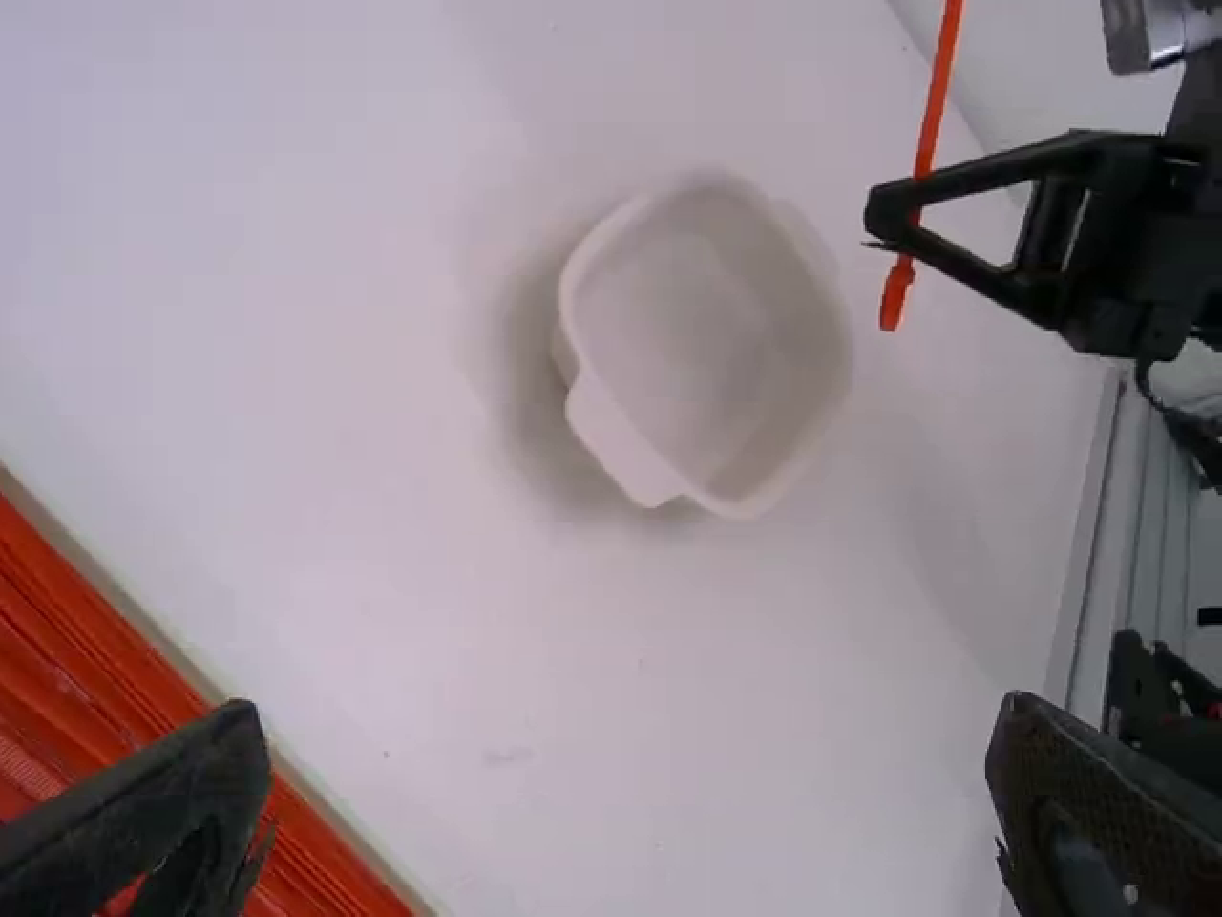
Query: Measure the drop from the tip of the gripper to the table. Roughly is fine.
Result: 177 mm.
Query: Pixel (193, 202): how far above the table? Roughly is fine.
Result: 0 mm.
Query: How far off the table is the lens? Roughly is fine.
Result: 258 mm.
